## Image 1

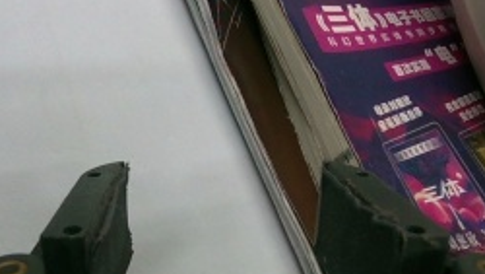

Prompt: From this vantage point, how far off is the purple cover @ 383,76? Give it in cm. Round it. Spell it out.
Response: nineteen centimetres

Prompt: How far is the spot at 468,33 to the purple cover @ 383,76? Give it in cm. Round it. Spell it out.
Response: five centimetres

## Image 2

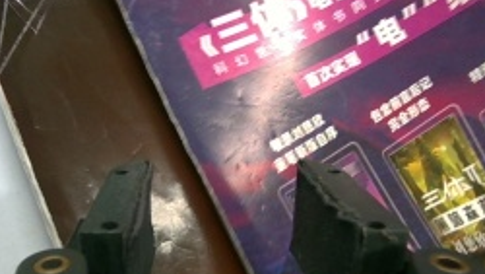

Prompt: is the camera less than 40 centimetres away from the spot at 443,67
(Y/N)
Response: Y

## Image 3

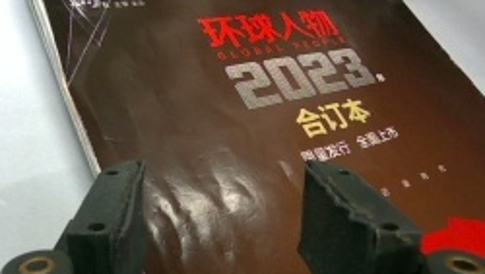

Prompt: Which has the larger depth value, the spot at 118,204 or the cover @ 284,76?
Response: the cover @ 284,76

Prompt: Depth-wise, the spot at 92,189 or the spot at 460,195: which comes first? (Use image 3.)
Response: the spot at 92,189

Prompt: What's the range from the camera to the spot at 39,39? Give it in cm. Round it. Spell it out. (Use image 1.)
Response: sixteen centimetres

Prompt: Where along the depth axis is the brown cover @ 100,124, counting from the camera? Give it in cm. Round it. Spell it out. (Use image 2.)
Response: fourteen centimetres

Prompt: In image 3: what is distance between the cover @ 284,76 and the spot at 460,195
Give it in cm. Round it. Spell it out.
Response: nine centimetres

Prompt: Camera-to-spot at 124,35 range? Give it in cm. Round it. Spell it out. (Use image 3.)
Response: sixteen centimetres

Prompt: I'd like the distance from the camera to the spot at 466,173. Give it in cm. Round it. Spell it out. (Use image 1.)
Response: eighteen centimetres

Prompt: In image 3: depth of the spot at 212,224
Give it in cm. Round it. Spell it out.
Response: thirteen centimetres

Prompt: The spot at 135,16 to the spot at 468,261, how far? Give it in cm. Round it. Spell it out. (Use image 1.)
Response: sixteen centimetres

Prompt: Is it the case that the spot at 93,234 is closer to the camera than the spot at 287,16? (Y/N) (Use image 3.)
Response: Y

